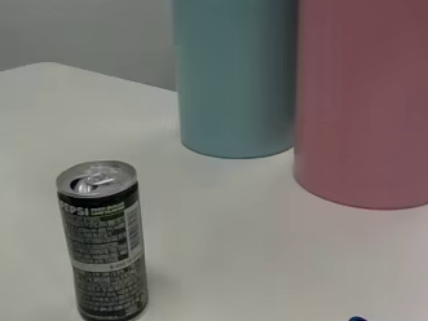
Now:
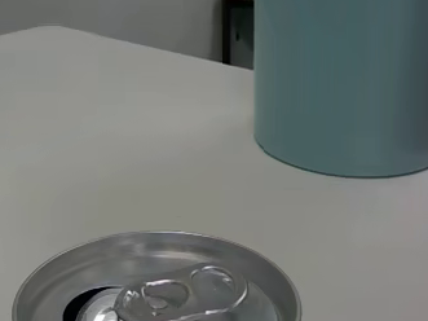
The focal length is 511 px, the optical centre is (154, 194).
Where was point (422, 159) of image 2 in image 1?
[274, 148]
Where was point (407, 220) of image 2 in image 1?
[255, 179]
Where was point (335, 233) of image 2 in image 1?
[212, 185]
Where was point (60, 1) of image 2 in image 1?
[55, 40]
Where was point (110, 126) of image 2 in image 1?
[90, 132]
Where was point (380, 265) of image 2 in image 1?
[230, 198]
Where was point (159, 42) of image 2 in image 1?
[142, 73]
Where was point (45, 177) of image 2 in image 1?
[48, 161]
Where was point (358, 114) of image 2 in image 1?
[231, 120]
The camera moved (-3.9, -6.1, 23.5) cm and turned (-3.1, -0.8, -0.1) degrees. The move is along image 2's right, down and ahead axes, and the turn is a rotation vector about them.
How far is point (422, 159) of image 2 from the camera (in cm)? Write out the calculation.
In image 1: (274, 148)
Lens distortion: small
Corrected for the turn = (274, 148) rotated by (3.1, 0.8, 0.1) degrees = (282, 120)
Disparity in x = 282 − 422 = -140 px
Pixels from centre = 282 − 154 = 128 px
Depth = (focal length × move right − pixels from centre × move ahead) ÷ disparity = (511 × (-3.9) − 128 × 23.5) ÷ (-140) = (-1992.9 − 3008) ÷ (-140) = -5000.9 ÷ (-140) = 35.7 cm
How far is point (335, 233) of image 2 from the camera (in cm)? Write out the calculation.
In image 1: (212, 185)
Lens distortion: small
Corrected for the turn = (212, 185) rotated by (3.1, 0.8, 0.1) degrees = (219, 157)
Disparity in x = 219 − 335 = -116 px
Pixels from centre = 219 − 154 = 65 px
Depth = (focal length × move right − pixels from centre × move ahead) ÷ disparity = (511 × (-3.9) − 65 × 23.5) ÷ (-116) = (-1992.9 − 1527.5) ÷ (-116) = -3520.4 ÷ (-116) = 30.3 cm
